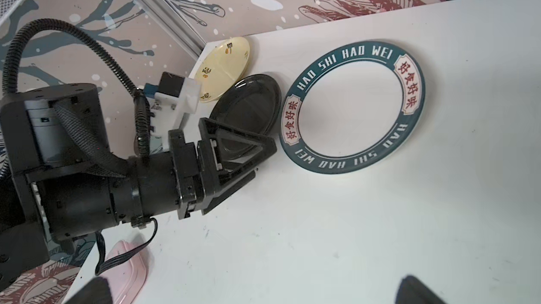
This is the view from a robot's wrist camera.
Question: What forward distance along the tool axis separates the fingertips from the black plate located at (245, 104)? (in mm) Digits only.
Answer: 379

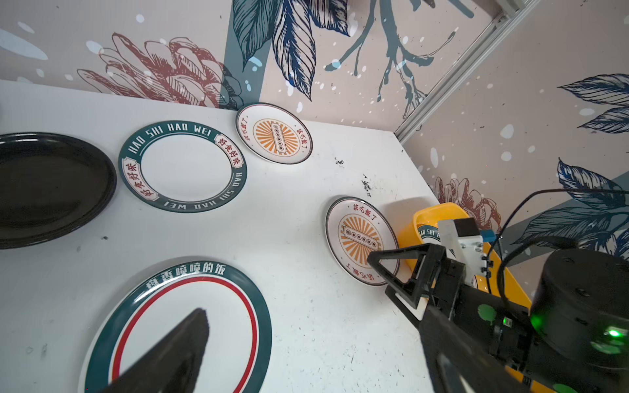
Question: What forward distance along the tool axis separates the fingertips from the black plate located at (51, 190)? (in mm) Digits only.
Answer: 181

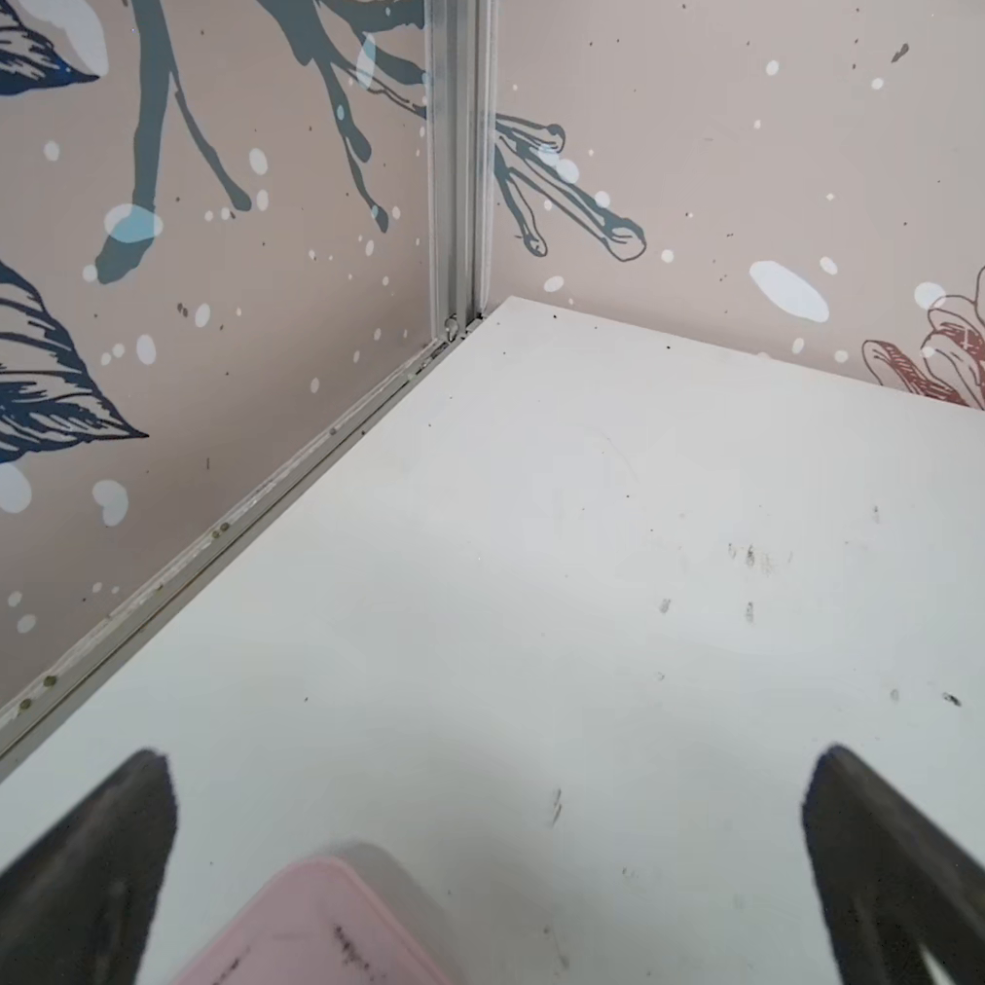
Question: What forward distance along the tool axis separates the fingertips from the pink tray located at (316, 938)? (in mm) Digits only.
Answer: 38

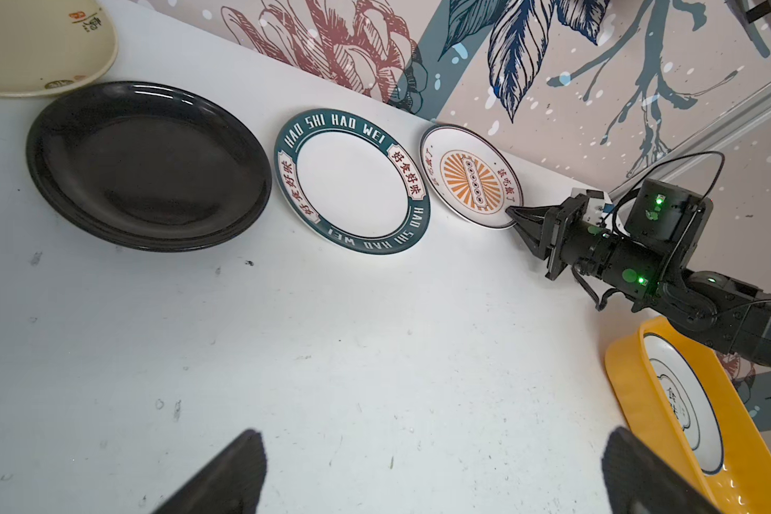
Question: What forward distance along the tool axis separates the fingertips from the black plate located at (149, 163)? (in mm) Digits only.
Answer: 210

